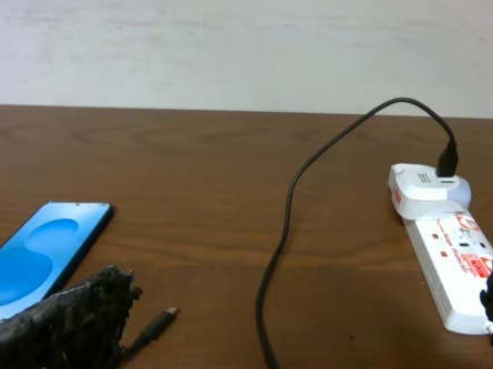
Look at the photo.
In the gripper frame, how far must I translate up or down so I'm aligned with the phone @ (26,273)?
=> 0.133 meters down.
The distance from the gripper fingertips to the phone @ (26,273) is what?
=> 0.310 meters.
